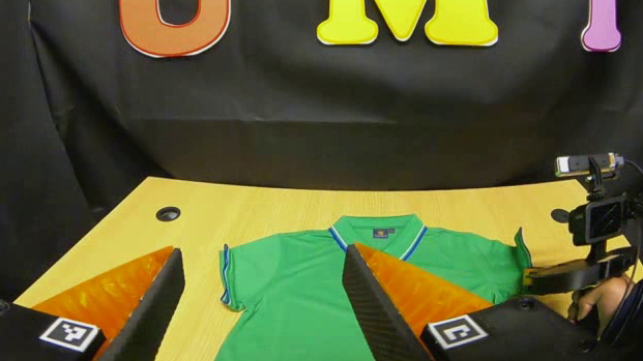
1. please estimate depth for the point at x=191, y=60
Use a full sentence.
From the lens, the point at x=191, y=60 is about 57.0 centimetres away.
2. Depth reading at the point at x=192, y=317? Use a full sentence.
The estimated depth of the point at x=192, y=317 from the camera is 41.0 centimetres.
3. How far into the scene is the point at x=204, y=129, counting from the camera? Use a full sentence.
The point at x=204, y=129 sits 64.7 centimetres from the camera.
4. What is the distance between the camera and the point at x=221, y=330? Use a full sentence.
Measured from the camera, the point at x=221, y=330 is 39.6 centimetres away.
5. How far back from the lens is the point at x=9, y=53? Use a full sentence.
The point at x=9, y=53 lies at roughly 44.5 centimetres from the camera.
